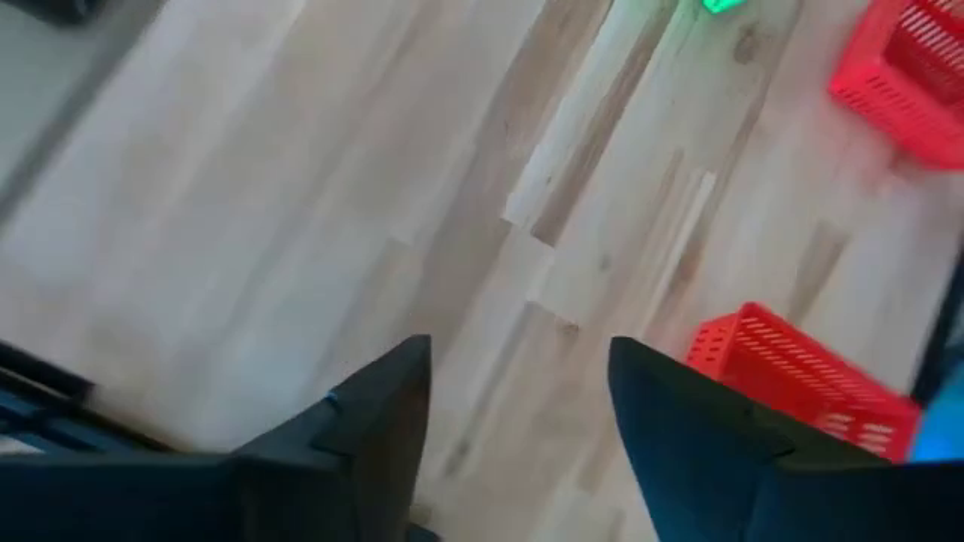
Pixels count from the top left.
How far forward along the approach axis does the red basket at (750, 351) sit relative to the gripper's fingertips?
Around 8.7 inches
Relative to my fingertips, how far to the side is the red basket at (750, 351)?
7.2 inches to the right
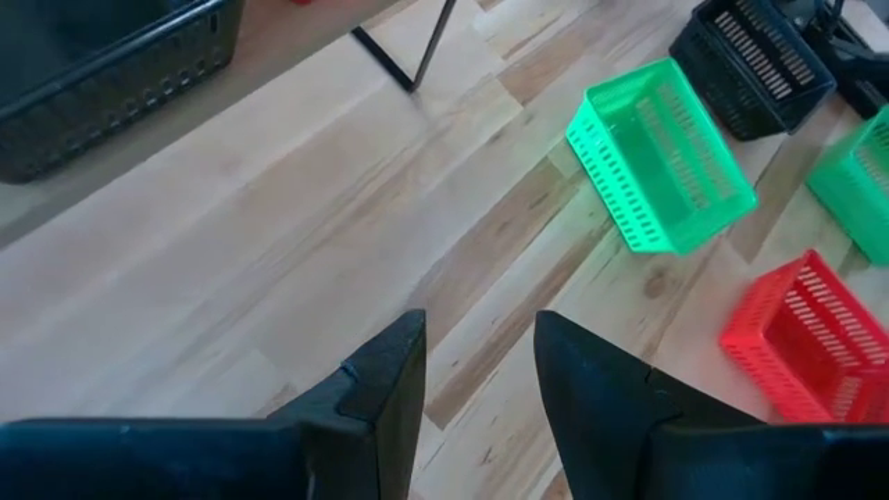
How far forward along the approach axis does the bright green basket at (674, 188) sit relative to the gripper's fingertips?
Around 13.5 inches
Relative to my fingertips, how far to the side is the bright green basket at (674, 188)?
8.4 inches to the right
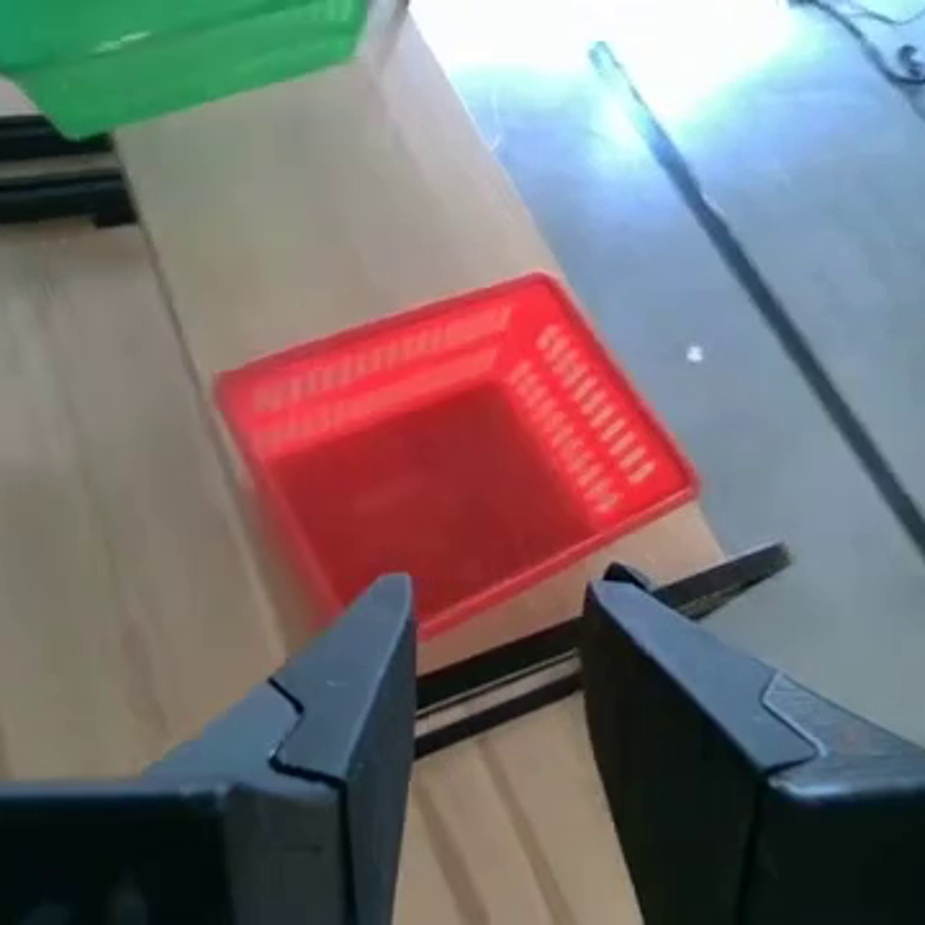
How far forward along the approach axis does the red basket at (456, 448) sit relative to the gripper's fingertips?
Around 9.6 inches
Relative to my fingertips, how far to the side is the green basket at (114, 62)?
4.8 inches to the left
